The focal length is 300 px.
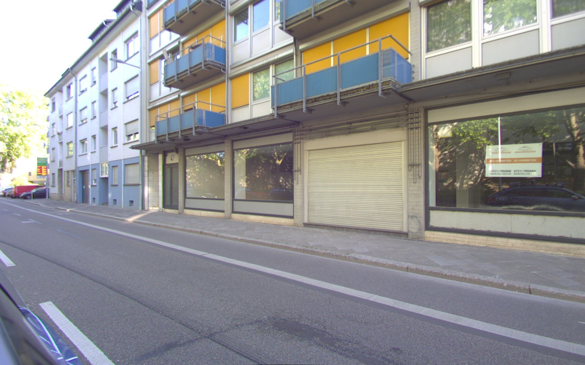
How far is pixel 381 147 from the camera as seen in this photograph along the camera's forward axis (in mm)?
8663

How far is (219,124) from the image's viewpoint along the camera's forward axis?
13.0 m

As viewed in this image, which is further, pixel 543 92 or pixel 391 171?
pixel 391 171

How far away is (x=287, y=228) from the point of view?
10.3 m

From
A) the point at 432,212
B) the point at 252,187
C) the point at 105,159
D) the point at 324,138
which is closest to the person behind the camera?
the point at 432,212

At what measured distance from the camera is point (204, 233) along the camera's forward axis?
10149 millimetres

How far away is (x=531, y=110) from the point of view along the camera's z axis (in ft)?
21.1

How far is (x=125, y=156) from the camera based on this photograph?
2078 centimetres

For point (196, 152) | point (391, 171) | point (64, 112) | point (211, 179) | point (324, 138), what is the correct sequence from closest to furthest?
point (391, 171) < point (324, 138) < point (196, 152) < point (211, 179) < point (64, 112)

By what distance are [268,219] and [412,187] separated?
5505mm

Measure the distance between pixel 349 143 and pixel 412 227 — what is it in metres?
3.04

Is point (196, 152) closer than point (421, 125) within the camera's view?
No

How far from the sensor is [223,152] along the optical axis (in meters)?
13.7

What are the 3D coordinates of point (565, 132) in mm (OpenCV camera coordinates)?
(8200, -1419, 8971)

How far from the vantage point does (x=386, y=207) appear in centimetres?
855

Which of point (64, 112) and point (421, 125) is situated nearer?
point (421, 125)

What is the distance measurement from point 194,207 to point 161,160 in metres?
4.06

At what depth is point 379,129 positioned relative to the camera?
28.4 ft

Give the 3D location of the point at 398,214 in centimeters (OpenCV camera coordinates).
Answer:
(301, 88, 832)

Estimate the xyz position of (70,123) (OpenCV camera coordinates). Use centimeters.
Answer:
(-2221, -575, 3098)

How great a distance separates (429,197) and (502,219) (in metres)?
1.59

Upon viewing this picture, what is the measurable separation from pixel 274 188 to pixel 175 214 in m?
7.01

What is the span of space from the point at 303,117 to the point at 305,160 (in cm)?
147
